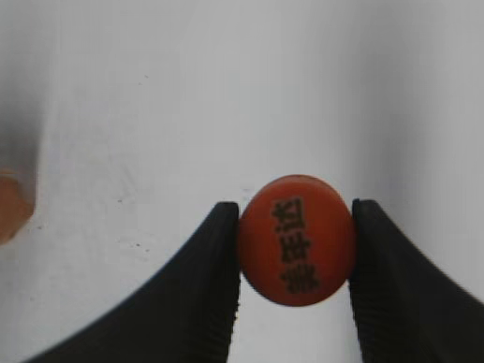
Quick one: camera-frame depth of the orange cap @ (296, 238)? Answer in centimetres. 10.1 cm
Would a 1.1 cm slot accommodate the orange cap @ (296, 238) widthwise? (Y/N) N
